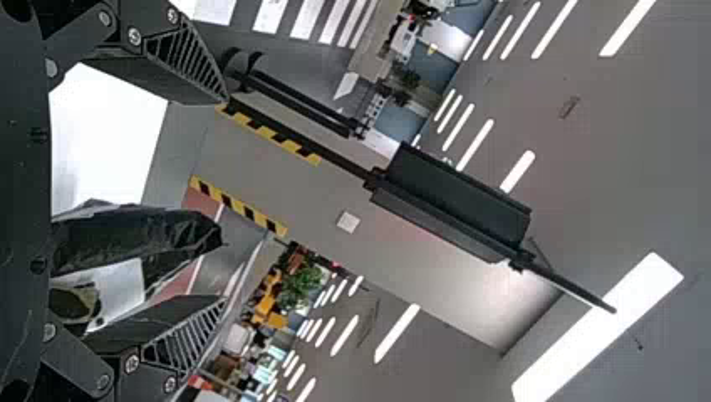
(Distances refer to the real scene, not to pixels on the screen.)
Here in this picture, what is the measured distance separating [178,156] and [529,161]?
11.593ft

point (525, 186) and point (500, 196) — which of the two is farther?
point (525, 186)

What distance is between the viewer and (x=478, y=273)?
251.5cm

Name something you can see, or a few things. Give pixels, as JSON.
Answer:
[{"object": "packet", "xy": [138, 240]}]

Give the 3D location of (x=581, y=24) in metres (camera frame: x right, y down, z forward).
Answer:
(2.992, -2.340, 4.781)

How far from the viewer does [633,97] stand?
9.544 feet

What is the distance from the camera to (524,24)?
7.67 metres

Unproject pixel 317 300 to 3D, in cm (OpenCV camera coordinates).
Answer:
(-100.4, 265.7, 951.4)

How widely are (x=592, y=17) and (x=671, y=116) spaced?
2877 mm

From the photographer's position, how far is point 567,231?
2789mm

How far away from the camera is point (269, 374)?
30.312 feet

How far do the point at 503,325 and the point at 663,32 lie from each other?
2771 millimetres

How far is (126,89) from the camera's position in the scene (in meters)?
0.45

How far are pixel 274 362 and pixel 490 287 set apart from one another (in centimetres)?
826.5

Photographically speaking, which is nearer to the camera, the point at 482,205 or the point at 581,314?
the point at 482,205

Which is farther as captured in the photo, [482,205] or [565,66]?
[565,66]

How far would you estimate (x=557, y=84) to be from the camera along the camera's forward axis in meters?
4.46

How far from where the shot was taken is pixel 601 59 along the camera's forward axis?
12.330 feet
